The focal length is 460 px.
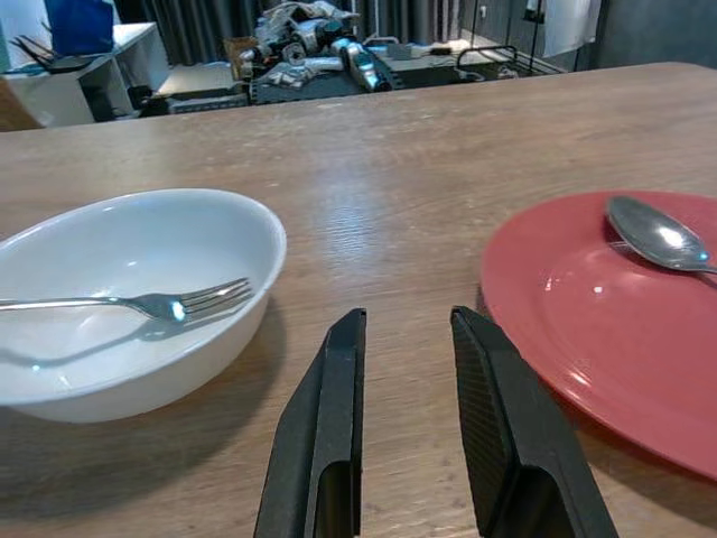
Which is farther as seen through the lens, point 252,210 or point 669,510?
point 252,210

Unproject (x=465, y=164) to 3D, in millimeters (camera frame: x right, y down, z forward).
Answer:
(94, -88, 402)

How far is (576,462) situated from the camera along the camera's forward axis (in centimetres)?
6.5

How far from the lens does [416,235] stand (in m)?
0.306

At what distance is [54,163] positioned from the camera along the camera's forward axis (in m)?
0.464

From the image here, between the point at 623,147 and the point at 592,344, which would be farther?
the point at 623,147

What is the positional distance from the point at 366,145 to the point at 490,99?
200 millimetres

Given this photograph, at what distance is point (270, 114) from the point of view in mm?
555

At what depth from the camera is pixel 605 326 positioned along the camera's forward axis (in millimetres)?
220

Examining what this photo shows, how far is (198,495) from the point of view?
16.7 centimetres

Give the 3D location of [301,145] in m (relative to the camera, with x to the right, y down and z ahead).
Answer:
(-0.058, -0.121, 0.466)

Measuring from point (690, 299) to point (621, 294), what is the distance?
3.1 centimetres

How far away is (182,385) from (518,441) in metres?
0.142

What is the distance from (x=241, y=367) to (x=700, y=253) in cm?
24.6

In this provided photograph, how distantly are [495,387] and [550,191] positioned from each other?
309 millimetres

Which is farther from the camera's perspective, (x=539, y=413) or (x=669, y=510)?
(x=669, y=510)

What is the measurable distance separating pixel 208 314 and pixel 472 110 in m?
0.411

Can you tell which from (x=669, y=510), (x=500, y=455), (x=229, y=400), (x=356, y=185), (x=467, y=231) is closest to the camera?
(x=500, y=455)

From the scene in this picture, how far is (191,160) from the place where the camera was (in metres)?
0.447

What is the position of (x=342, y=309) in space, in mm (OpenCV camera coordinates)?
(-9, 25, 246)

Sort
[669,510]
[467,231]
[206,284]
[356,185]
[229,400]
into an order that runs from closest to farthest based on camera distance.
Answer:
[669,510]
[229,400]
[206,284]
[467,231]
[356,185]

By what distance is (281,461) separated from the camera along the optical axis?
6.7 cm

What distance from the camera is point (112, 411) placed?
0.164 meters
